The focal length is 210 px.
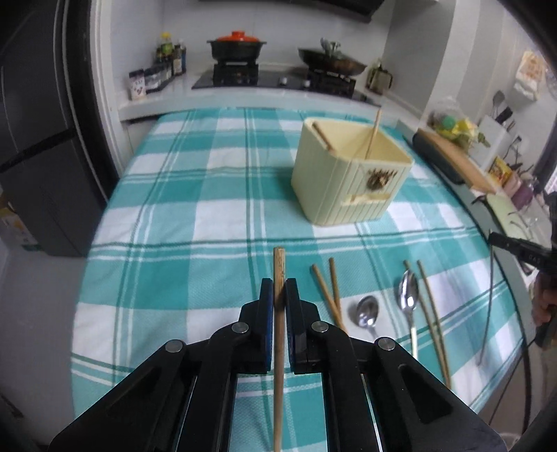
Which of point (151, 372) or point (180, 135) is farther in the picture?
point (180, 135)

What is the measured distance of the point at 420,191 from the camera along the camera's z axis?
45.0 cm

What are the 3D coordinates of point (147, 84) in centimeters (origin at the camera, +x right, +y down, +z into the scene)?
(-46.3, -52.4, 53.5)

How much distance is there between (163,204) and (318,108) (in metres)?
0.586

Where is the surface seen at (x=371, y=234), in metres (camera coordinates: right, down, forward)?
(0.159, 0.006, 0.337)

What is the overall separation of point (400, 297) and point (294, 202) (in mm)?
226

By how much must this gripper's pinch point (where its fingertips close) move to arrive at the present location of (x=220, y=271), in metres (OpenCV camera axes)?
(-0.071, 0.017, 0.132)

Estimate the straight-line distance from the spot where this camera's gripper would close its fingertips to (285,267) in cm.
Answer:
15.0

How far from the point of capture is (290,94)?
61.4cm

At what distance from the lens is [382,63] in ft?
2.945

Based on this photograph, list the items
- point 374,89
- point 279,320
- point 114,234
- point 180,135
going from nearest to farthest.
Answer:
point 279,320, point 114,234, point 180,135, point 374,89

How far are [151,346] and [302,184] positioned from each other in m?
0.313

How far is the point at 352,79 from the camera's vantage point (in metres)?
0.756

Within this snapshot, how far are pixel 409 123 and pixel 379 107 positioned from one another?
0.145 metres

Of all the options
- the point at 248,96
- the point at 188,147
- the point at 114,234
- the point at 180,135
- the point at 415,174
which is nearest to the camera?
the point at 114,234

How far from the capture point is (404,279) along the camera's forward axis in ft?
0.863

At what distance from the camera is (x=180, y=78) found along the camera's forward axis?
0.728m

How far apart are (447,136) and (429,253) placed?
2.503 ft

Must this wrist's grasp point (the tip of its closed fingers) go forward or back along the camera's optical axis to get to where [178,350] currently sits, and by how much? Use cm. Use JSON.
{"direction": "back", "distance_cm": 7.1}

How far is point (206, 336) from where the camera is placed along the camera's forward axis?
20.9 centimetres

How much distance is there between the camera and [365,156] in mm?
371

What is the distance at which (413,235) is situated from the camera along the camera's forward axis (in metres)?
0.350

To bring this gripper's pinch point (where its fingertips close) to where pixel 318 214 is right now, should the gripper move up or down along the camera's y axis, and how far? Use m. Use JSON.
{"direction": "up", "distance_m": 0.058}

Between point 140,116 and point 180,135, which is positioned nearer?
point 180,135

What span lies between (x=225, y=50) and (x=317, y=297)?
2.916 feet

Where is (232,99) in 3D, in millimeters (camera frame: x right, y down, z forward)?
(-137, -406, 568)

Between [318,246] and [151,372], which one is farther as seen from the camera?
[318,246]
